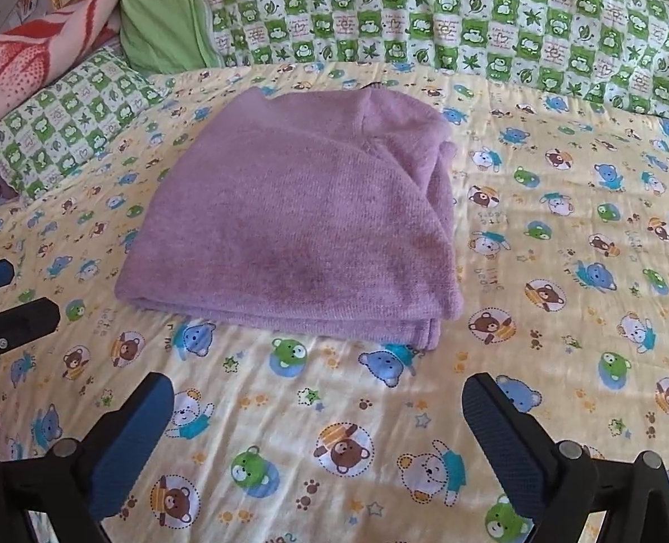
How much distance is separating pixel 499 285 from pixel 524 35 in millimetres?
384

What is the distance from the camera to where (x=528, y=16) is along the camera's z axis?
1.044 ft

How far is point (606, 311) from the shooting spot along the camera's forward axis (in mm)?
185

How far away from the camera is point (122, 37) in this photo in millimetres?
540

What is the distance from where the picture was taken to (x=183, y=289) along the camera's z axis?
0.694ft

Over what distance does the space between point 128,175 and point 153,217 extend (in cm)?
24.7

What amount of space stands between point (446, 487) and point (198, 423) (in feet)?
0.455

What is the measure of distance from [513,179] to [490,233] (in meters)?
0.086

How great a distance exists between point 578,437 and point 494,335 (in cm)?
8.4

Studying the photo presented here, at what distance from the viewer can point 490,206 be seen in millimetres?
294

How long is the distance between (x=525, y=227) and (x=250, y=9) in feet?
1.715

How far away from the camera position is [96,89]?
18.16 inches

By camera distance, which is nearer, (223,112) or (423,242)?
(423,242)

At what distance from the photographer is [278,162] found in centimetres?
23.3

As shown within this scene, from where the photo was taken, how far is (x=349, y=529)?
13.1 centimetres

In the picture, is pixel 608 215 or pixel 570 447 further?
pixel 608 215

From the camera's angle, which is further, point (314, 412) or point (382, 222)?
point (382, 222)

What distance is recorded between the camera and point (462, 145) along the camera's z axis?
13.32 inches

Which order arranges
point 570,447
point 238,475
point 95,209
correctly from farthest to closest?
point 95,209 > point 238,475 > point 570,447

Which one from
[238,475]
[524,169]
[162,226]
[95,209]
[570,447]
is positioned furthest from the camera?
[95,209]

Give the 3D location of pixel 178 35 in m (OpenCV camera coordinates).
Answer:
(-0.299, -0.469, 0.514)

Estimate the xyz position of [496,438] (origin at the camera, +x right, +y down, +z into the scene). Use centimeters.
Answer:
(4.6, 4.7, 8.2)

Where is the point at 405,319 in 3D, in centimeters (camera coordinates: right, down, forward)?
(4.2, 2.8, 20.1)
